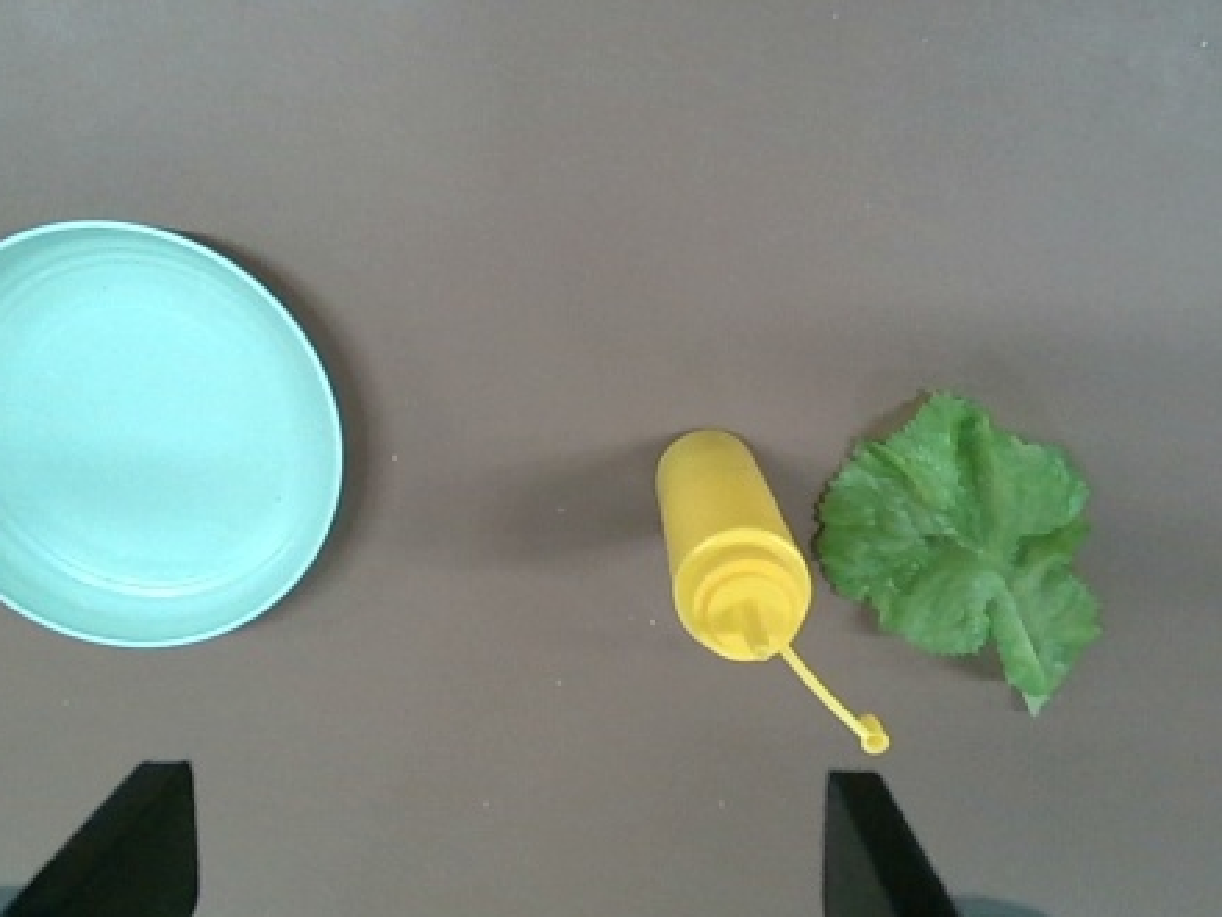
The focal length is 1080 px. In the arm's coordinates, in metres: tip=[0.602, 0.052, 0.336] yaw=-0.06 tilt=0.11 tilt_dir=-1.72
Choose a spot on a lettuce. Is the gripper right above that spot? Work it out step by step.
Lettuce: at (967, 543)
Going straight down, the gripper lands at: (565, 368)
Offset right in the picture ~ 0.187 m
Offset up in the picture ~ -0.084 m
Picture right, in the arm's axes = (cos(yaw), sin(yaw)) = (cos(-0.06), sin(-0.06)) = (0.998, -0.060)
Picture up, in the arm's axes = (-sin(yaw), cos(yaw)) = (0.060, 0.998)
Move = offset right * picture right + offset up * picture up = 0.187 * (0.998, -0.060) + (-0.084) * (0.060, 0.998) = (0.182, -0.095) m
Target = tip + move = (0.602, 0.052) + (0.182, -0.095) = (0.784, -0.043) m
Distance to move = sqrt(0.182**2 + (-0.095)**2) = 0.205 m
Lined up (within 0.02 m)? 0.205 >= 0.02, so no
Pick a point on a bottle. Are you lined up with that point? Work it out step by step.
Bottle: at (734, 543)
Going straight down, the gripper lands at: (565, 368)
Offset right in the picture ~ 0.060 m
Offset up in the picture ~ -0.035 m
Picture right, in the arm's axes = (cos(yaw), sin(yaw)) = (cos(-0.06), sin(-0.06)) = (0.998, -0.060)
Picture up, in the arm's axes = (-sin(yaw), cos(yaw)) = (0.060, 0.998)
Move = offset right * picture right + offset up * picture up = 0.060 * (0.998, -0.060) + (-0.035) * (0.060, 0.998) = (0.058, -0.039) m
Target = tip + move = (0.602, 0.052) + (0.058, -0.039) = (0.660, 0.013) m
Distance to move = sqrt(0.058**2 + (-0.039)**2) = 0.070 m
Lined up (within 0.02 m)? 0.070 >= 0.02, so no
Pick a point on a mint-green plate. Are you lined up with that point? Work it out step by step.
Mint-green plate: at (120, 432)
Going straight down, the gripper lands at: (565, 368)
Offset right in the picture ~ -0.205 m
Offset up in the picture ~ -0.026 m
Picture right, in the arm's axes = (cos(yaw), sin(yaw)) = (cos(-0.06), sin(-0.06)) = (0.998, -0.060)
Picture up, in the arm's axes = (-sin(yaw), cos(yaw)) = (0.060, 0.998)
Move = offset right * picture right + offset up * picture up = -0.205 * (0.998, -0.060) + (-0.026) * (0.060, 0.998) = (-0.206, -0.014) m
Target = tip + move = (0.602, 0.052) + (-0.206, -0.014) = (0.396, 0.038) m
Distance to move = sqrt((-0.206)**2 + (-0.014)**2) = 0.206 m
Lined up (within 0.02 m)? 0.206 >= 0.02, so no
